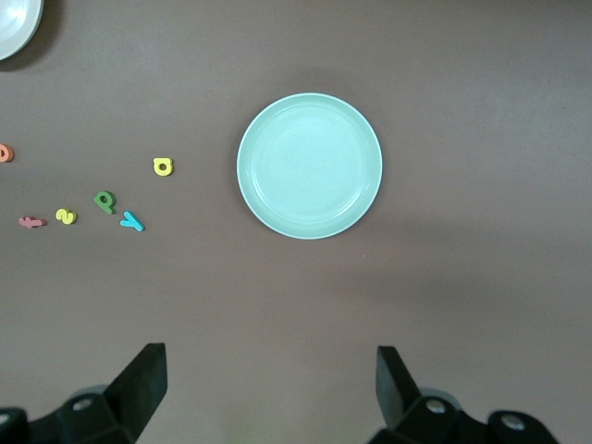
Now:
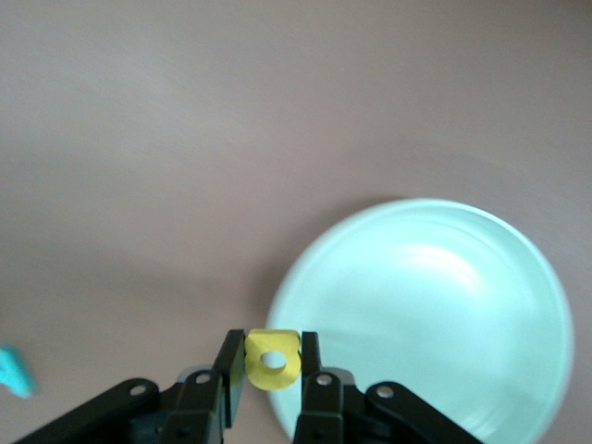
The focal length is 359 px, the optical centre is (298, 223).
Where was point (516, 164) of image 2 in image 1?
[340, 64]
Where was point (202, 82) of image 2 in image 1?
[175, 65]
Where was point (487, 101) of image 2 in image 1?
[316, 35]
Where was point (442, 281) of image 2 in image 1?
[314, 134]
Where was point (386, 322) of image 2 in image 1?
[292, 160]
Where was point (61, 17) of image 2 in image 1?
[103, 51]
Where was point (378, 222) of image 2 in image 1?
[272, 112]
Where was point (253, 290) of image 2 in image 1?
[227, 160]
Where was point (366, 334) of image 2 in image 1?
[284, 168]
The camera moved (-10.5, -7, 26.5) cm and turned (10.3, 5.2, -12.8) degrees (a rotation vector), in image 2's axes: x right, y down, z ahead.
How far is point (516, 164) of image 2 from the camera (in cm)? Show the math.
Same point in image 1: (340, 64)
Lens distortion: small
Corrected for the turn = (340, 64) rotated by (-10.3, -5.2, 12.8) degrees = (331, 146)
Disparity in x = 331 - 516 = -185 px
Pixels from centre = 331 - 298 = 33 px
Depth = (focal length * move right - pixels from centre * move ahead) / disparity = (359 * (-10.5) - 33 * 26.5) / (-185) = (-3769.5 - 874.5) / (-185) = -4644 / (-185) = 25.1 cm
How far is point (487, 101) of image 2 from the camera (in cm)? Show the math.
Same point in image 1: (316, 35)
Lens distortion: small
Corrected for the turn = (316, 35) rotated by (-10.3, -5.2, 12.8) degrees = (315, 115)
Disparity in x = 315 - 487 = -172 px
Pixels from centre = 315 - 298 = 17 px
Depth = (focal length * move right - pixels from centre * move ahead) / disparity = (359 * (-10.5) - 17 * 26.5) / (-172) = (-3769.5 - 450.5) / (-172) = -4220 / (-172) = 24.5 cm
